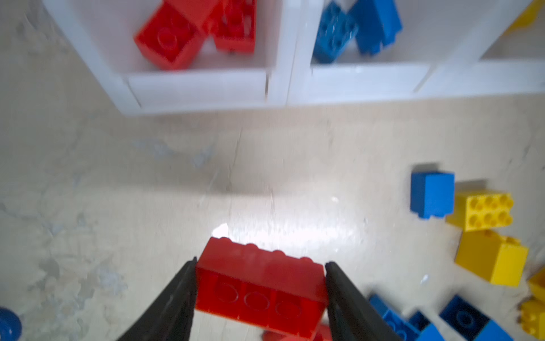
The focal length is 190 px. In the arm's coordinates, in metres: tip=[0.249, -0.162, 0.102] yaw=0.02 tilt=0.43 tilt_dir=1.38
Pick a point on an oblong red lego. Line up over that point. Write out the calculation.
Oblong red lego: pixel (259, 283)
Where the gripper would land: (262, 275)
Error right in the image ≈ -0.002 m
Error up in the image ≈ 0.001 m
Image right, in the arm's axes = (cos(yaw), sin(yaw)) = (cos(0.02), sin(0.02)) = (1.000, 0.020)
Image up, in the arm's axes = (-sin(yaw), cos(yaw)) = (-0.020, 1.000)
Move = error right × image right + error up × image up = -0.002 × (1.000, 0.020) + 0.001 × (-0.020, 1.000) = (-0.002, 0.001) m
Goal = tip + move = (0.249, -0.162) + (-0.002, 0.001) = (0.247, -0.161) m
Distance to move = √((-0.002)² + 0.001²) = 0.002 m
Lined up before moving (within 0.02 m)? 0.002 < 0.02, so yes
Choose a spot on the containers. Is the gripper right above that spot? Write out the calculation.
Containers: pixel (283, 85)
Where the gripper would land: (262, 275)
Error right in the image ≈ 0.019 m
Error up in the image ≈ 0.101 m
Image right, in the arm's axes = (cos(yaw), sin(yaw)) = (cos(0.02), sin(0.02)) = (1.000, 0.020)
Image up, in the arm's axes = (-sin(yaw), cos(yaw)) = (-0.020, 1.000)
Move = error right × image right + error up × image up = 0.019 × (1.000, 0.020) + 0.101 × (-0.020, 1.000) = (0.017, 0.101) m
Goal = tip + move = (0.249, -0.162) + (0.017, 0.101) = (0.266, -0.061) m
Distance to move = √(0.017² + 0.101²) = 0.102 m
Lined up (within 0.02 m)? 0.102 ≥ 0.02, so no
